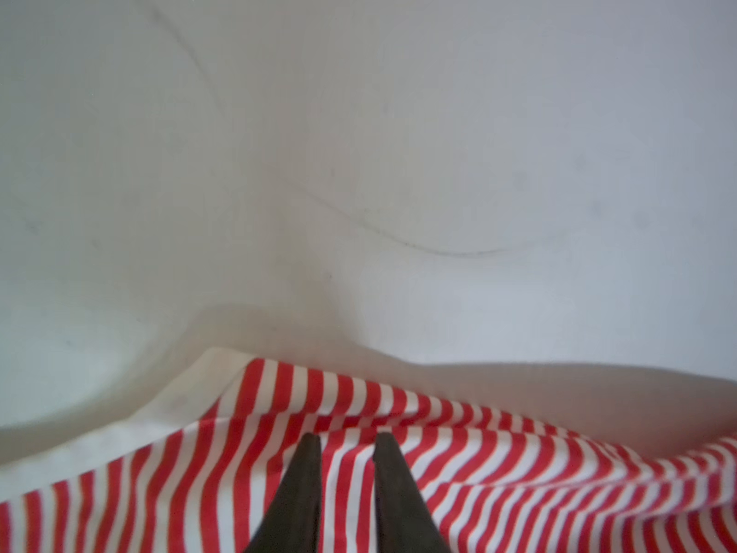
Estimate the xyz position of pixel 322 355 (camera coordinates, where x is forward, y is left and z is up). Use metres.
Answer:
(0.105, 0.016, -0.025)

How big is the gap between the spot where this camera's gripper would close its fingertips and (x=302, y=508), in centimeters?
3.0

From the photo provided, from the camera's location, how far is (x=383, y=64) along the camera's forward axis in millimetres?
87

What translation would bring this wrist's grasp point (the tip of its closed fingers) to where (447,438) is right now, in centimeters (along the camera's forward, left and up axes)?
(0.7, -3.2, 0.2)

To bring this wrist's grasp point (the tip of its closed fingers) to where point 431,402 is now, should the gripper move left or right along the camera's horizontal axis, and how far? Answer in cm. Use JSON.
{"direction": "right", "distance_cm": 2.8}

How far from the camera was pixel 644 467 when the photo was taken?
121mm

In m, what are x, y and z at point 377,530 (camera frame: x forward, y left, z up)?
(0.087, -0.002, -0.066)

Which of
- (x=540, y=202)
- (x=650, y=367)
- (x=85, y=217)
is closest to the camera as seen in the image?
(x=85, y=217)

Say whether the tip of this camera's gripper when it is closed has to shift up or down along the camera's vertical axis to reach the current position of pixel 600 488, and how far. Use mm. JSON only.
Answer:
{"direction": "down", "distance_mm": 22}

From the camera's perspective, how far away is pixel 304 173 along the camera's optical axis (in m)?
0.090

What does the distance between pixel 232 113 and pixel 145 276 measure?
52 millimetres

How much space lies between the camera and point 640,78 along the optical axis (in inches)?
3.91

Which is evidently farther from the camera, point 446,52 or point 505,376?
point 505,376

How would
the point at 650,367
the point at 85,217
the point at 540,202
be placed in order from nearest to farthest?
the point at 85,217, the point at 540,202, the point at 650,367

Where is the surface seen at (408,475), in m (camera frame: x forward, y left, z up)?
(0.075, -0.009, -0.045)

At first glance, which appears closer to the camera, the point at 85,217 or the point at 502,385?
the point at 85,217

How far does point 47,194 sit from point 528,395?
168 millimetres

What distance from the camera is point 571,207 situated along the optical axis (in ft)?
0.346

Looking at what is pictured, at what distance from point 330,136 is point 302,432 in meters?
0.085

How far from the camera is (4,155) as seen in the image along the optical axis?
76 millimetres

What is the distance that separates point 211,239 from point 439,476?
10.4 centimetres

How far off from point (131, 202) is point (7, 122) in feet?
0.109

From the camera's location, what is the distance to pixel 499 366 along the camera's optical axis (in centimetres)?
11.6

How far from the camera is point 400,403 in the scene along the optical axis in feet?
0.327

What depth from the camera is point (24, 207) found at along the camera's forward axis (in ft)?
0.261

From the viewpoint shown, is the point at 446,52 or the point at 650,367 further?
the point at 650,367

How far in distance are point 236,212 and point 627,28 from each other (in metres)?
0.125
